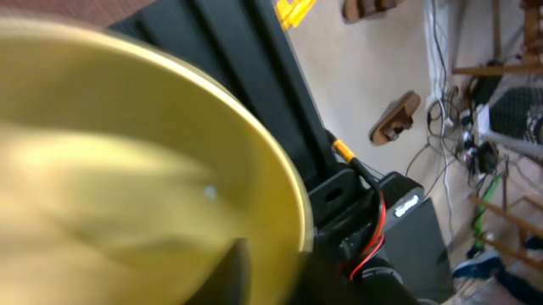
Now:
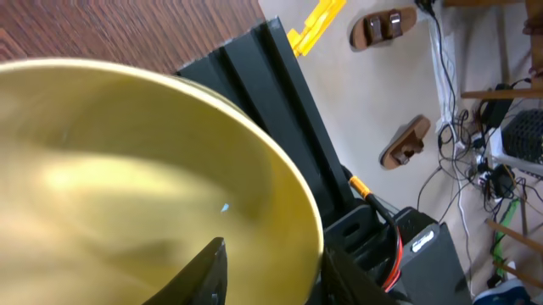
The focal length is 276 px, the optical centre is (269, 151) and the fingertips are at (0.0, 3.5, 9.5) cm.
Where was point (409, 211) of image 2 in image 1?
[394, 176]
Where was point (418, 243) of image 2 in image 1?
[402, 208]
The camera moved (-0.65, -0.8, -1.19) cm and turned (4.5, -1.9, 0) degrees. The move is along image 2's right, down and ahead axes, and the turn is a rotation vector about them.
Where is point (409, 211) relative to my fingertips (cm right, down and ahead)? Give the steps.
In image 1: (394, 176)
Lens distortion: small
Without the rotation = (394, 176) rotated by (-4.5, 1.9, 0) degrees = (407, 199)
Parallax in y = 199 - 211 = -12 px
Pixels from centre = 199 - 151 = 48 px
Depth = (focal length · move down - pixels from centre · move ahead) / parallax = (276 · (-0.8) - 48 · (-1.19)) / (-12) = (-220.8 - (-57.12)) / (-12) = -163.68 / (-12) = 13.6 cm
Right of the camera = (x - centre x) · depth / focal length = (409 - 269) · 13.6 / 276 = 6.9 cm
Down from the camera = (y - centre y) · depth / focal length = (211 - 151) · 13.6 / 276 = 3.0 cm
Offset = (right, down, depth) - fingertips = (6.9, 3.0, 13.6) - (0.0, 3.5, 9.5) = (6.9, -0.5, 4.1) cm
Would the fingertips close on that exact spot? no
